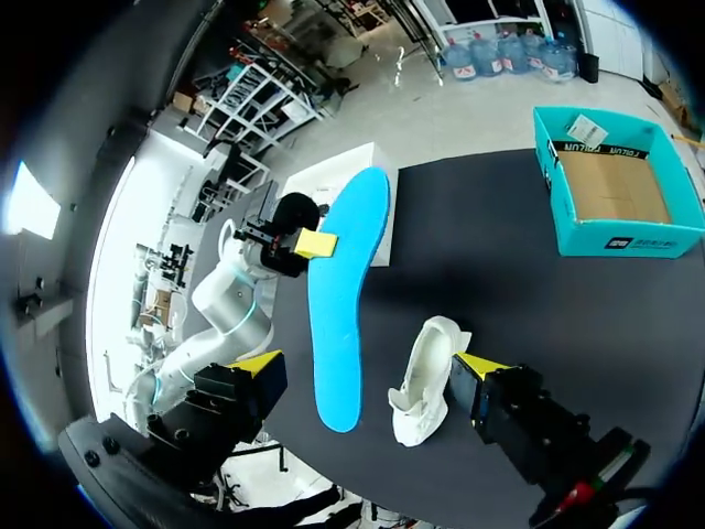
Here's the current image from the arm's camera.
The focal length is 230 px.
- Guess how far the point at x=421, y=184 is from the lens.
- ~23.5 inches
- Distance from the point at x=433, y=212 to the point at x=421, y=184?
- ~4.0 inches
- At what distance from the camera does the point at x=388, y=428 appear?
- ~18.2 inches
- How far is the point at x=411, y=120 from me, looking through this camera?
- ~70.6 inches
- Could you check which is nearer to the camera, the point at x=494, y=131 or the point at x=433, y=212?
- the point at x=433, y=212
